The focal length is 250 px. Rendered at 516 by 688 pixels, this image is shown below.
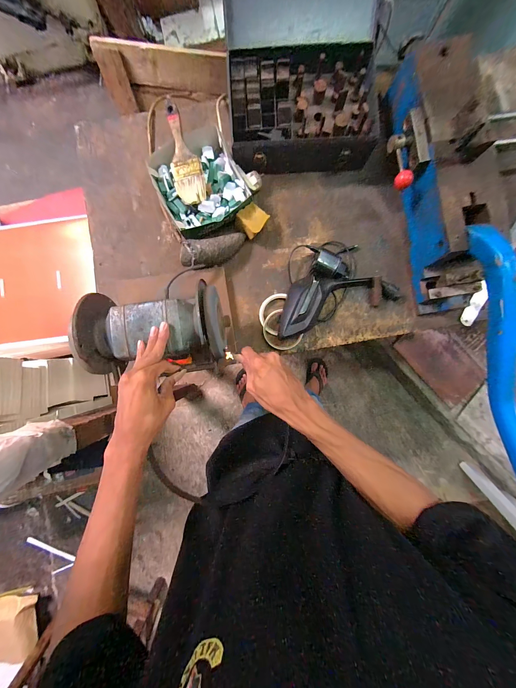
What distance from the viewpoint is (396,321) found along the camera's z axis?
543 millimetres

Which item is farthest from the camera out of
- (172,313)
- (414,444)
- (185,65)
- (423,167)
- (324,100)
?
(414,444)

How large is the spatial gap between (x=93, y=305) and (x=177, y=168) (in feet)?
1.057

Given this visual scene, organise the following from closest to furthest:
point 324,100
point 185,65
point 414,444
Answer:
point 324,100 < point 185,65 < point 414,444

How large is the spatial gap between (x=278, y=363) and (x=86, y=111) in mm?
1912

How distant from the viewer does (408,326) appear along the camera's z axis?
546 mm

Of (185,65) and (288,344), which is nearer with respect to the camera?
(288,344)

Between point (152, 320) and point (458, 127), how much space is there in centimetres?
59.7

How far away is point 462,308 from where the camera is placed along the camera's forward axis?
54.8 centimetres

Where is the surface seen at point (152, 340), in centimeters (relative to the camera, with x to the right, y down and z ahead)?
(-15.9, -0.5, 37.6)

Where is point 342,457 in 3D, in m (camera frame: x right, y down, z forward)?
(0.111, 0.149, 0.328)

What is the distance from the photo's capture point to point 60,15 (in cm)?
117.9

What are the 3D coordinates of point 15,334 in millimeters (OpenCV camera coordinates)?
(-1061, -41, 1092)

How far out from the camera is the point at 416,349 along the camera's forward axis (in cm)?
117.9

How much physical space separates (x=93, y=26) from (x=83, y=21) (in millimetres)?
41

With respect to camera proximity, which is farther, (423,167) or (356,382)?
(356,382)

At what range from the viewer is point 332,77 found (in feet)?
1.656

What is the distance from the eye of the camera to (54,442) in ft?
1.388

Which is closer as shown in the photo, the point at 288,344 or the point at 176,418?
the point at 288,344

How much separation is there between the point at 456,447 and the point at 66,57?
287.0 cm

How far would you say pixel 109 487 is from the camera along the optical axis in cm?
30.0

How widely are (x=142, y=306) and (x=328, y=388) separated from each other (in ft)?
3.728

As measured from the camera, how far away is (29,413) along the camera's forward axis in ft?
2.658
